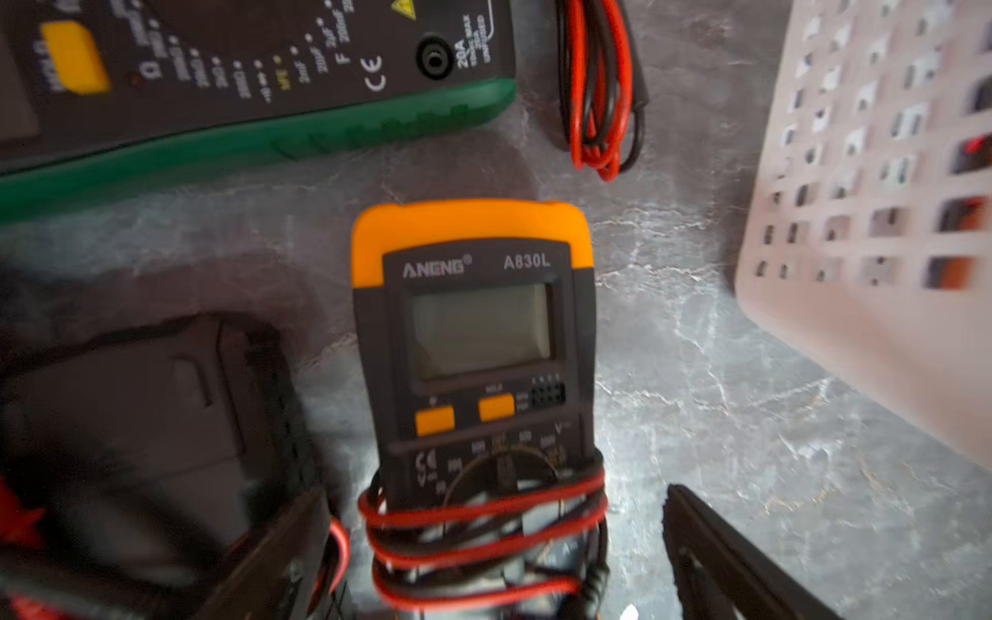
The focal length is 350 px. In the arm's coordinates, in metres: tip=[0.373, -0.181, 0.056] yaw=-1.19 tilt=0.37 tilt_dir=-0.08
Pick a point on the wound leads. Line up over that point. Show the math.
Wound leads: pixel (492, 545)
Going straight down, the gripper lands at: (493, 504)
Offset right in the picture ≈ -0.001 m
Offset up in the picture ≈ -0.006 m
Picture right, in the arm's axes = (cos(yaw), sin(yaw)) = (cos(-1.19), sin(-1.19)) = (0.372, -0.928)
Picture up, in the arm's axes = (-sin(yaw), cos(yaw)) = (0.928, 0.372)
Move = offset right × picture right + offset up × picture up = -0.001 × (0.372, -0.928) + (-0.006) × (0.928, 0.372) = (-0.006, -0.001) m
Target = tip + move = (0.373, -0.181) + (-0.006, -0.001) = (0.367, -0.182) m
Distance to move = √((-0.006)² + (-0.001)²) = 0.006 m
Already lined up (within 0.02 m)? 0.006 < 0.02, so yes
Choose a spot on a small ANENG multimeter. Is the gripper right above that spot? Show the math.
Small ANENG multimeter: pixel (472, 322)
Going straight down, the gripper lands at: (493, 504)
Offset right in the picture ≈ -0.004 m
Offset up in the picture ≈ 0.047 m
Picture right, in the arm's axes = (cos(yaw), sin(yaw)) = (cos(-1.19), sin(-1.19)) = (0.372, -0.928)
Picture up, in the arm's axes = (-sin(yaw), cos(yaw)) = (0.928, 0.372)
Move = offset right × picture right + offset up × picture up = -0.004 × (0.372, -0.928) + 0.047 × (0.928, 0.372) = (0.042, 0.021) m
Target = tip + move = (0.373, -0.181) + (0.042, 0.021) = (0.415, -0.160) m
Distance to move = √(0.042² + 0.021²) = 0.047 m
Lined up (within 0.02 m)? 0.047 ≥ 0.02, so no
